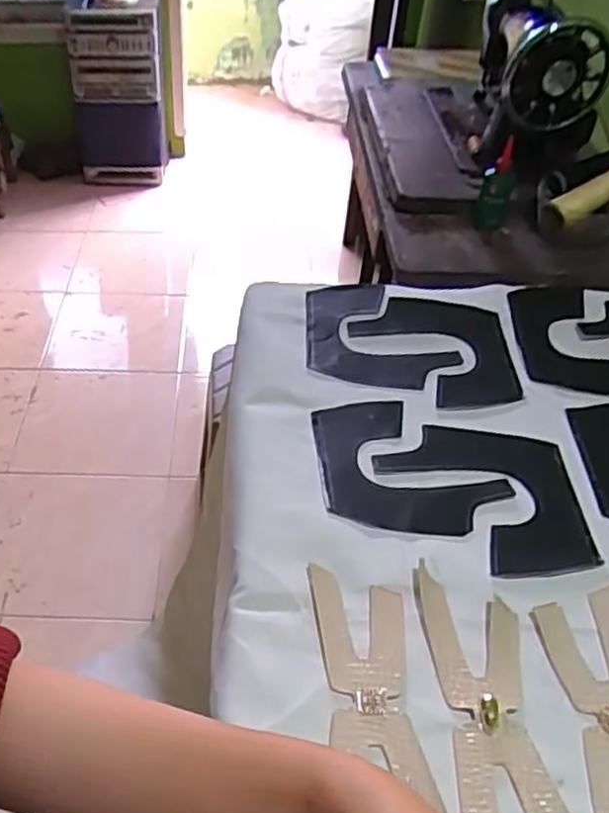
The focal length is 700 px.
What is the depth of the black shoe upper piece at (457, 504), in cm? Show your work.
Opposite edges: (317, 454), (588, 528)
Real size ≈ 27.2 cm
Apparent size = √((588 - 317)² + (528 - 454)²) = 281 px
Distance from the camera = focal length · real size / apparent size = 700 · 27.2 / 281 = 67.8 cm
